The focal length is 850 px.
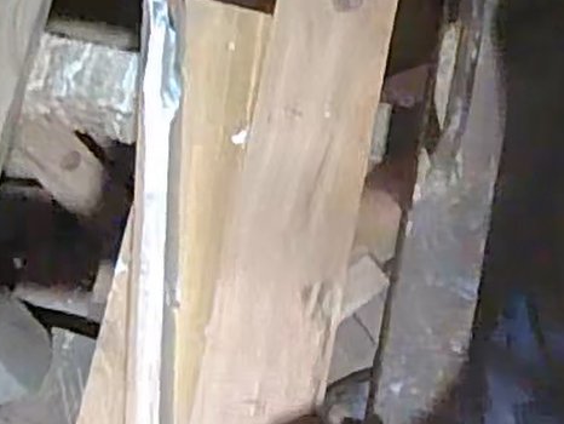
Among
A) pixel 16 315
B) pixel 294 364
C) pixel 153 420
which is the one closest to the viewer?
pixel 153 420

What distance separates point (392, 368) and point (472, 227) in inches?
4.15

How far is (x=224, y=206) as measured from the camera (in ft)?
1.99

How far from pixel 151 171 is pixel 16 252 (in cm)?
67.0

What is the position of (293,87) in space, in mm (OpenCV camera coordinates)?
(9, -92, 636)

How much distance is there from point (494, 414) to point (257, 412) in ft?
0.56

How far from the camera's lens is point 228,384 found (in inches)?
23.25

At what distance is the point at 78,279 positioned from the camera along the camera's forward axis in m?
1.19

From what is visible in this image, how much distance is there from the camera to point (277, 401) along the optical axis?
23.06 inches

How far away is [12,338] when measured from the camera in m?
1.12

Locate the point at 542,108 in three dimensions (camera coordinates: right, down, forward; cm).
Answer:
(19.1, -7.5, 61.6)

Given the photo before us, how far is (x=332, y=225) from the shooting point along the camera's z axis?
604mm

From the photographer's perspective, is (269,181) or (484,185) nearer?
(484,185)

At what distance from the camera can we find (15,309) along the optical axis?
1.13 m

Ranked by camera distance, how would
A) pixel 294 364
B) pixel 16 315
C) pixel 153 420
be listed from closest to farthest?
pixel 153 420
pixel 294 364
pixel 16 315

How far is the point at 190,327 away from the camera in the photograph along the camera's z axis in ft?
1.95

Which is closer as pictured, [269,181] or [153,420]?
[153,420]

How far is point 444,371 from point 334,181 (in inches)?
6.38

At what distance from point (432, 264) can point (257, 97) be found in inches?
7.31

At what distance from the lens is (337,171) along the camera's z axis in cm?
61.8

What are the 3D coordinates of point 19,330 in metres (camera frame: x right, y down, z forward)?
(-0.344, 0.156, 1.128)

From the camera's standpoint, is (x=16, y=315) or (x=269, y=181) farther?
(x=16, y=315)

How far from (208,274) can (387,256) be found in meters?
0.72
